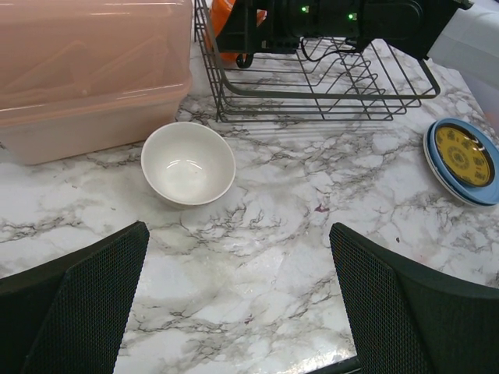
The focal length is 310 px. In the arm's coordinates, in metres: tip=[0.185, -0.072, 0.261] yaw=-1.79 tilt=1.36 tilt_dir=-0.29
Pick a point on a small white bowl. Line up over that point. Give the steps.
Small white bowl: at (188, 163)
Going straight down, the gripper lands at: (182, 298)
Offset right in the picture ≈ -0.010 m
Offset up in the picture ≈ 0.179 m
Picture right, in the arm's axes = (cos(yaw), sin(yaw)) = (cos(-1.79), sin(-1.79)) = (-0.217, -0.976)
Picture up, in the arm's axes = (-sin(yaw), cos(yaw)) = (0.976, -0.217)
Move = offset right × picture right + offset up × picture up = -0.010 × (-0.217, -0.976) + 0.179 × (0.976, -0.217) = (0.177, -0.029) m
New position = tip + move = (0.185, -0.072) + (0.177, -0.029) = (0.362, -0.101) m
Distance to move = √(0.177² + (-0.029)²) = 0.179 m
Lined up before the move (within 0.02 m)? 0.179 ≥ 0.02, so no
